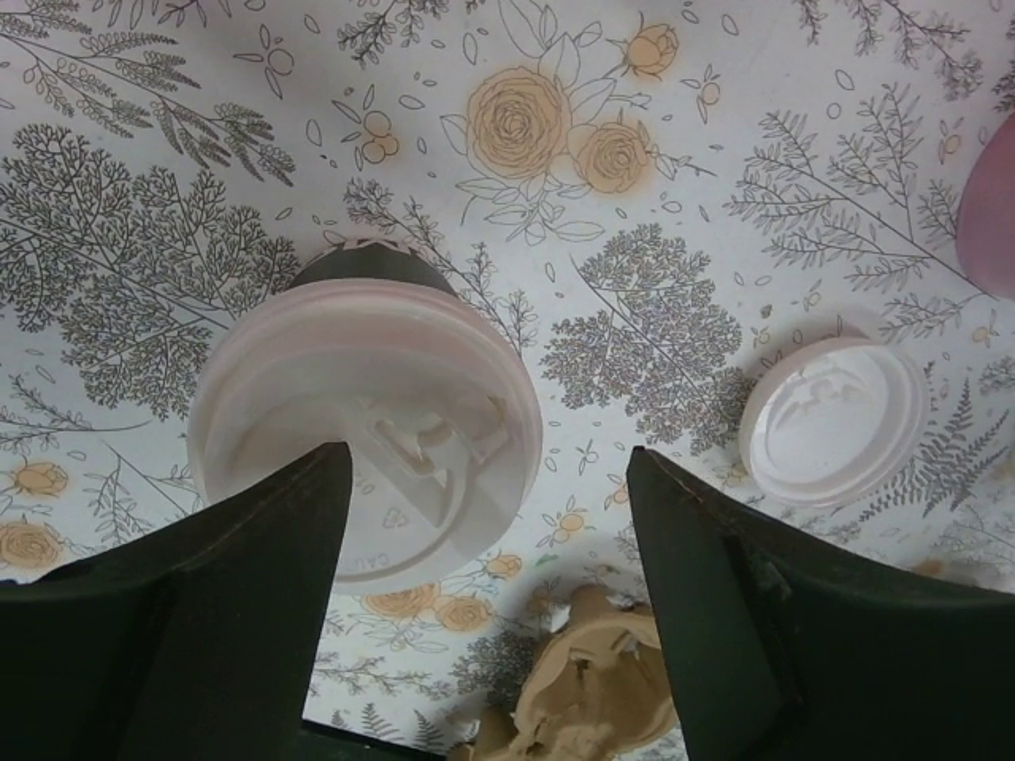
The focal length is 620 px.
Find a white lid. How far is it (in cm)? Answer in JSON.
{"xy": [833, 420], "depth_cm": 31.1}
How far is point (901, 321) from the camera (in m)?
0.304
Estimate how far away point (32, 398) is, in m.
0.248
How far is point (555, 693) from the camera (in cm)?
35.6
